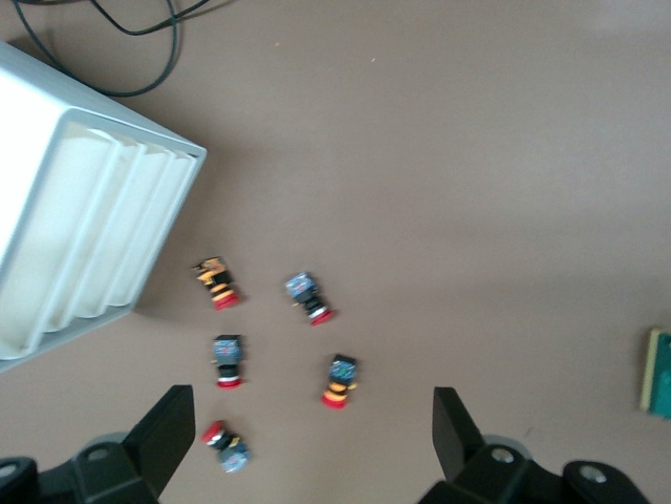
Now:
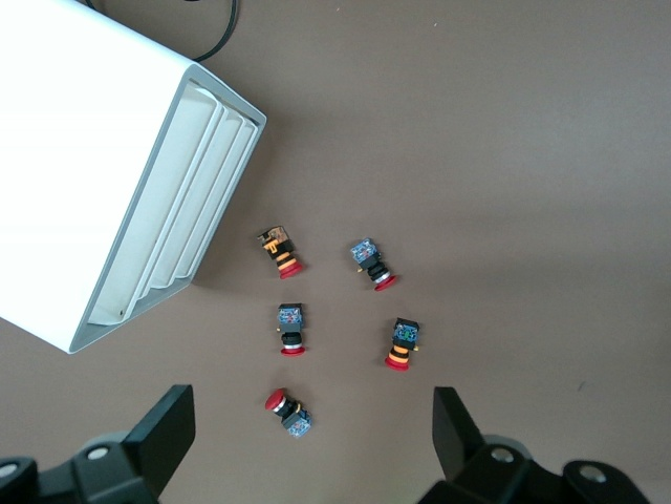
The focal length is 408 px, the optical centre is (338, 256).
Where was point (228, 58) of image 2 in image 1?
[169, 91]
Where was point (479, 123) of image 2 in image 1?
[418, 159]
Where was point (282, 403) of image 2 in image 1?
[219, 436]
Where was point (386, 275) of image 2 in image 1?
[322, 310]
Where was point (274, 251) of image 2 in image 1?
[209, 282]
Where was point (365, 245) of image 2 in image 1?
[300, 279]
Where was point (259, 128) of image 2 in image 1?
[198, 160]
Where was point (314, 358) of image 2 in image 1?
[251, 391]
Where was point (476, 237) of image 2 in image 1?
[415, 274]
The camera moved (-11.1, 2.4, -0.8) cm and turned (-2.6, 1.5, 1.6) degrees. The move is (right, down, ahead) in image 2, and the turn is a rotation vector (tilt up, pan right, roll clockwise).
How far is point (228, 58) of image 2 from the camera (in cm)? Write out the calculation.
Same point in image 1: (169, 91)
Lens distortion: small
With the camera's turn undone = (169, 91) rotated by (2.6, -1.5, -1.6) degrees = (148, 72)
Shift in x = 148 − 228 = -80 px
Pixels from centre = 148 − 338 = -190 px
Depth = (focal length × move right − pixels from centre × move ahead) ÷ shift = (408 × (-11.1) − (-190) × (-0.8)) ÷ (-80) = (-4528.8 − 152) ÷ (-80) = -4680.8 ÷ (-80) = 58.5 cm
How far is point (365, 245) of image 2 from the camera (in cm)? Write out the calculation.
Same point in image 1: (300, 279)
Lens distortion: small
With the camera's turn undone = (300, 279) rotated by (2.6, -1.5, -1.6) degrees = (290, 262)
Shift in x = 290 − 365 = -75 px
Pixels from centre = 290 − 338 = -48 px
Depth = (focal length × move right − pixels from centre × move ahead) ÷ shift = (408 × (-11.1) − (-48) × (-0.8)) ÷ (-75) = (-4528.8 − 38.4) ÷ (-75) = -4567.2 ÷ (-75) = 60.9 cm
